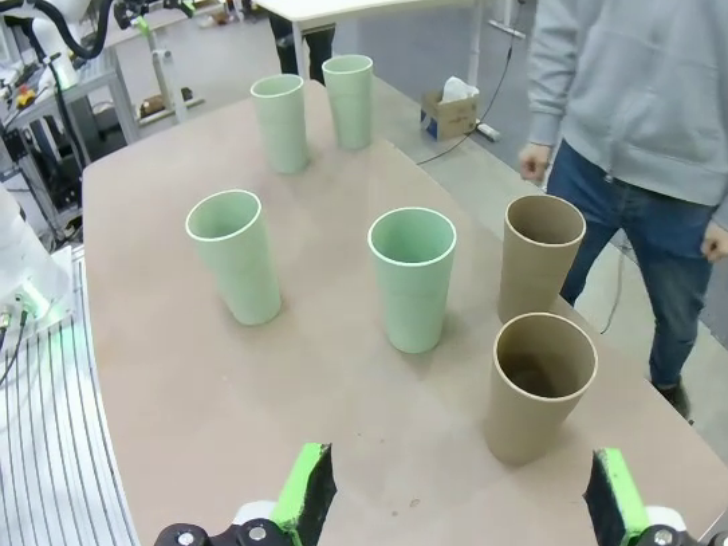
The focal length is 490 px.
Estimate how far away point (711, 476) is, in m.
0.415
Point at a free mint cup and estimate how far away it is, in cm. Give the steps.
Pixel: (412, 239)
Endpoints: (378, 287), (450, 272)
Size in pixels = √((450 − 378)² + (287 − 272)²) = 74 px
Actual size ≈ 7.6 cm
Distance from the camera = focal length × actual size / size in pixels = 490 × 7.6 / 74 = 50.3 cm
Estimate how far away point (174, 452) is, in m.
0.524
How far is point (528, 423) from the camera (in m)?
0.395
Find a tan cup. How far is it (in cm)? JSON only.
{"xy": [546, 360], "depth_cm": 44.8}
